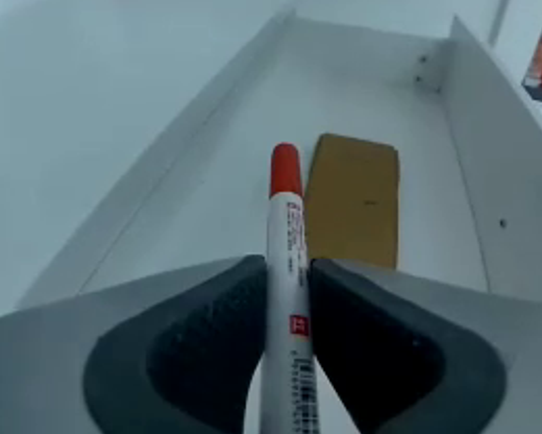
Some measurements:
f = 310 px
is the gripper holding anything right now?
yes, it's holding a white marker with a red cap between its dark fingers.
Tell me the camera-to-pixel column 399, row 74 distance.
0.388m
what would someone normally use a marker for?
it's normally used for writing or drawing on a surface.
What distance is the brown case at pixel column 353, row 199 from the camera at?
0.252m
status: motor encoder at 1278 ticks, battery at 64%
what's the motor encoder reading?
the motor encoder is at 1278 ticks.
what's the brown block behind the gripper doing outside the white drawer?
it's actually inside the drawer
